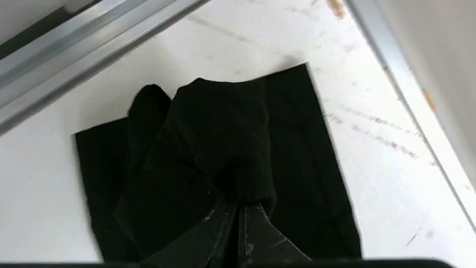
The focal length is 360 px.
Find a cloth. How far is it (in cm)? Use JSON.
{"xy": [245, 141], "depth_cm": 14.6}
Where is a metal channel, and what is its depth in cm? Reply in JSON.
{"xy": [14, 86], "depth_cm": 29.3}
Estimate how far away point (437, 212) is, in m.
0.360
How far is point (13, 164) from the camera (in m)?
0.266
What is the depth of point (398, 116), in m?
0.345
